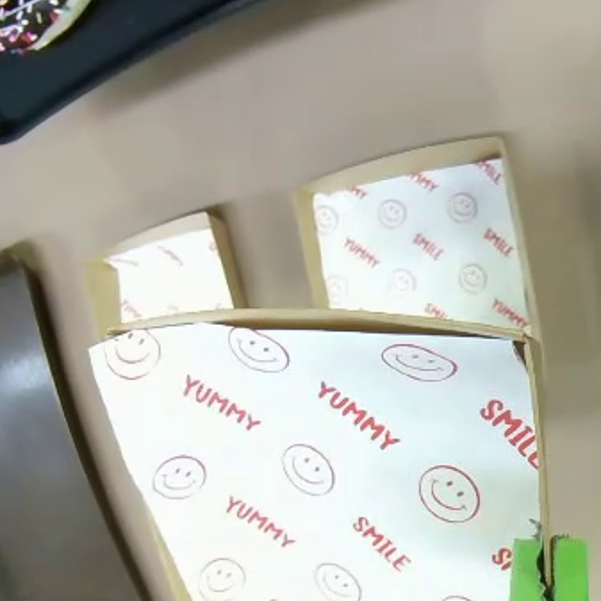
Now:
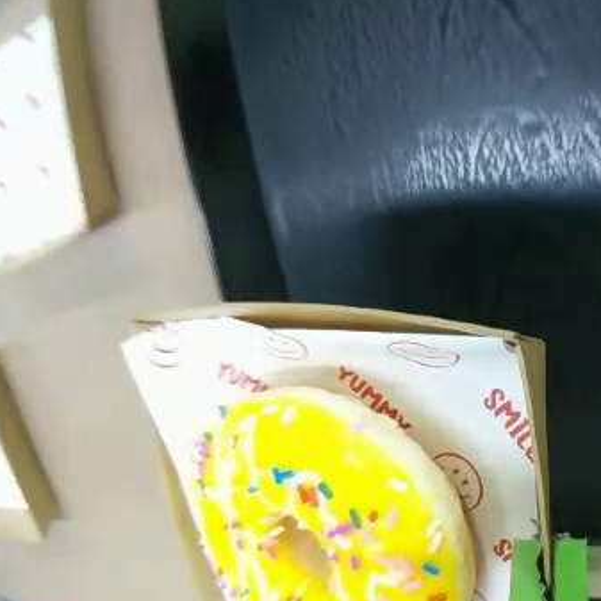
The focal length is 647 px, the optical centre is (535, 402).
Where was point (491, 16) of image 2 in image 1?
out of view
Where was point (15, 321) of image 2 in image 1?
hidden
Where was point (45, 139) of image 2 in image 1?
[444, 280]
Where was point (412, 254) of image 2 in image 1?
out of view
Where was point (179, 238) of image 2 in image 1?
out of view
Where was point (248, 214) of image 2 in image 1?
out of view
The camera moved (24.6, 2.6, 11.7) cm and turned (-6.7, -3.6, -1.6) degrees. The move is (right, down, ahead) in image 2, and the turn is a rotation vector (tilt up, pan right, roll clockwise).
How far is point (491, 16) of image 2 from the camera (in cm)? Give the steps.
Same point in image 1: out of view, so can't triangulate
Depth ≈ 21.0 cm
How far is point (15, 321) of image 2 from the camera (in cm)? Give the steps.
Same point in image 1: hidden, so can't triangulate
Depth ≈ 33.0 cm
